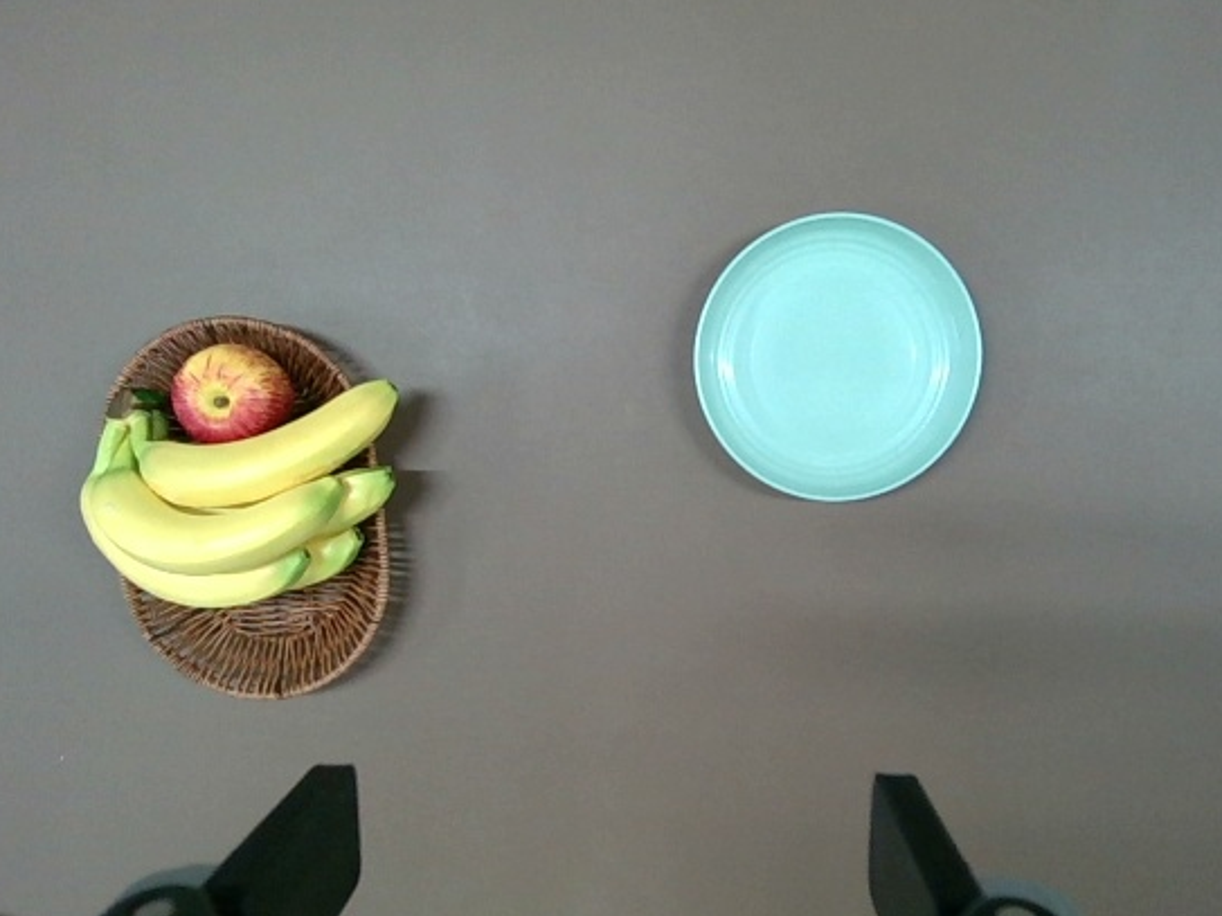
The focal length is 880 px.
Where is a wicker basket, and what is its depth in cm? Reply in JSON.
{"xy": [282, 647], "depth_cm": 66.2}
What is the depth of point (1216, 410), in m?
0.623
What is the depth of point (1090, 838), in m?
0.662
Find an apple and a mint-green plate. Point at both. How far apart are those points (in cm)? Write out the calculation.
Apple: pixel (230, 392), depth ≈ 58.1 cm
Mint-green plate: pixel (836, 343), depth ≈ 62.4 cm
Gap in the image plane ≈ 41.5 cm
Depth gap = 62.4 - 58.1 = 4.3 cm
Distance = √(gap in the image plane² + depth gap²) = √(41.5² + 4.3²) = 41.7 cm
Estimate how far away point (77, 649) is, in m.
0.683
